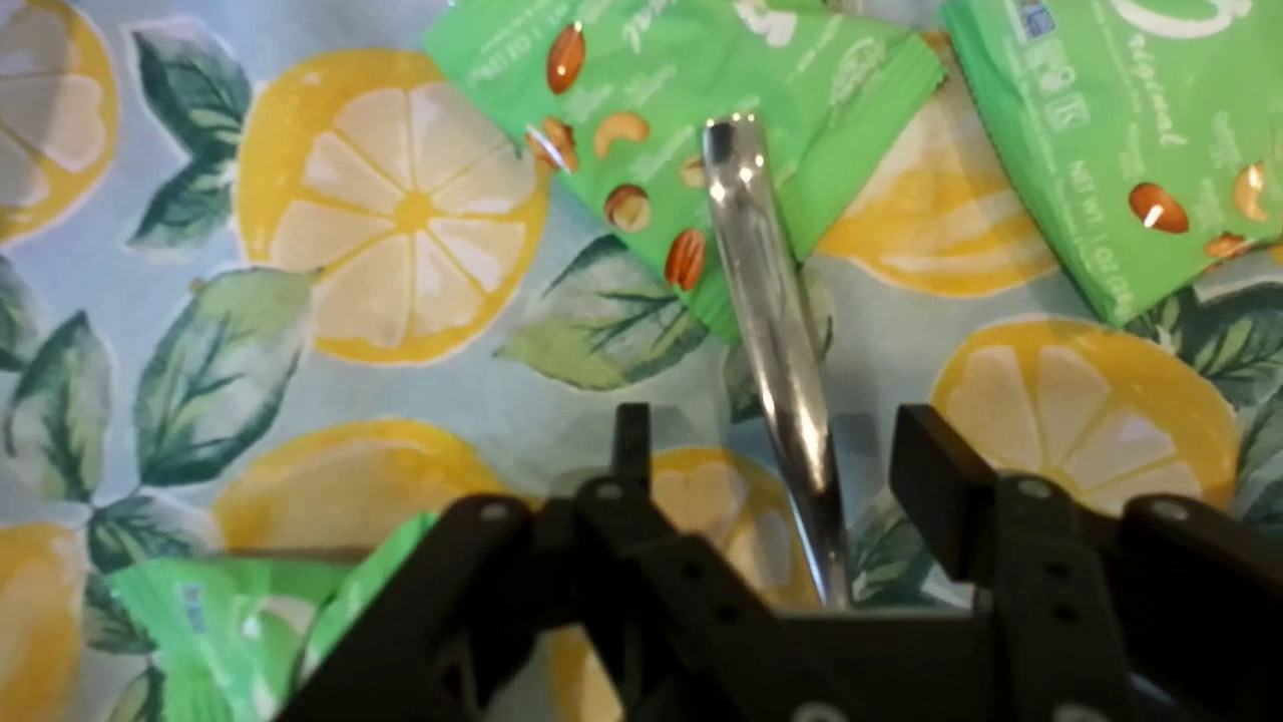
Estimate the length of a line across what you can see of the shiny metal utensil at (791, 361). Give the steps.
True size ≈ 1.6 cm
Opposite edges: (751, 371), (817, 355)
Size in the image = sqrt((817 - 751)^2 + (371 - 355)^2) = 68 px
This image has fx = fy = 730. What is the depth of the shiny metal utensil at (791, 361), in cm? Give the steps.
Distance = focal length * true size / size in the image = 730 * 1.6 / 68 = 17.2 cm
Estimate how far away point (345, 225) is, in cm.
17.9
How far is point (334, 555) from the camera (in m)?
0.173
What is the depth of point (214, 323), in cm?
17.6
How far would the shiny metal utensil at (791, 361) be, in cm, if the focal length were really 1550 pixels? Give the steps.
Distance = focal length * true size / size in the image = 1550 * 1.6 / 68 = 36.5 cm
